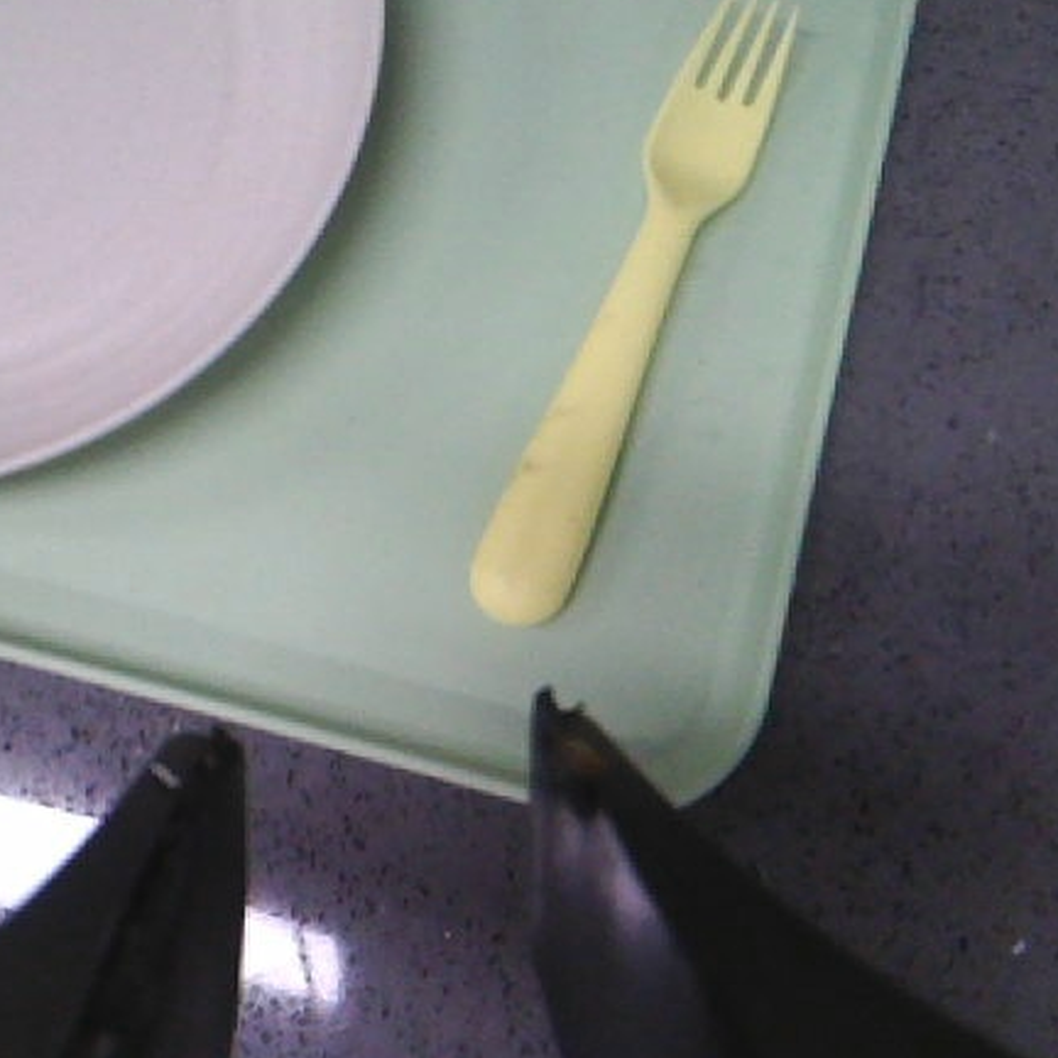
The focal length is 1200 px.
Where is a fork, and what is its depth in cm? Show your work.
Location: (704, 140)
Endpoints: (505, 623), (758, 12)
Apparent span = sqrt((758 - 505)^2 + (623 - 12)^2) = 661 px
Physical span: about 16.4 cm
Depth = focal length * physical span / apparent span = 1200 * 16.4 / 661 = 29.8 cm
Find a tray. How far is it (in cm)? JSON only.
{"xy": [248, 557], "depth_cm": 27.6}
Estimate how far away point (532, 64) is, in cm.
29.8
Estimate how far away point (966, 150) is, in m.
0.292
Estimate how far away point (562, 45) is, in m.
0.299
